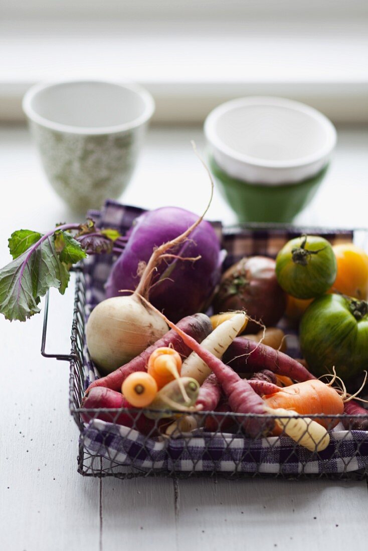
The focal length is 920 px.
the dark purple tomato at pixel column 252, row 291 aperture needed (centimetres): 6
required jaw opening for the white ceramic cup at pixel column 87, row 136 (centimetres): 11
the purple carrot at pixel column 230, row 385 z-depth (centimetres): 61
